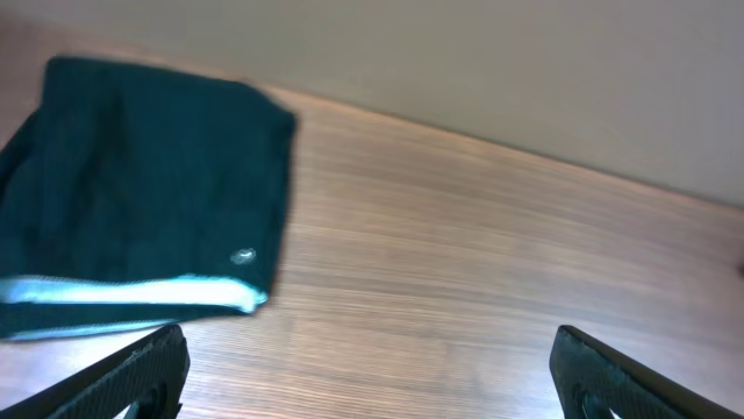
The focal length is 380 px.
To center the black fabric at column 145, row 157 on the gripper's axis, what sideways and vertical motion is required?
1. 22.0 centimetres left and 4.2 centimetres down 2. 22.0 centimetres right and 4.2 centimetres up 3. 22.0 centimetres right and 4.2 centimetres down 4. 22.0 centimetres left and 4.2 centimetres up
1
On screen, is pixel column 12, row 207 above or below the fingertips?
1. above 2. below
1
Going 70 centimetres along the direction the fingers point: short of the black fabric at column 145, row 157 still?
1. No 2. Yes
1
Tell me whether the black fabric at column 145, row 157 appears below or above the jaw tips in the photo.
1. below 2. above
2
